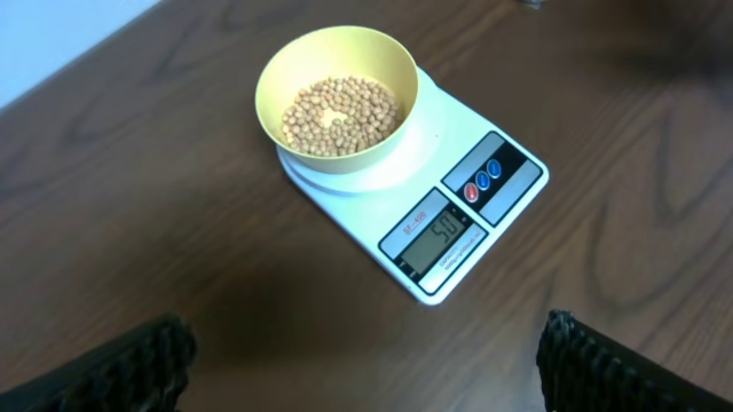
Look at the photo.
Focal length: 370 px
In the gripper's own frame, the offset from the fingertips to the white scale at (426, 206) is 4.5 cm to the right, 5.5 cm down and 18.9 cm forward.
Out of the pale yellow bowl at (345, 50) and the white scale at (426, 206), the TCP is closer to the white scale.
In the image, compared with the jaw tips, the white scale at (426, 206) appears higher.
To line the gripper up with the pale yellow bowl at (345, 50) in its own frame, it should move 2.0 cm to the left and 5.2 cm up.
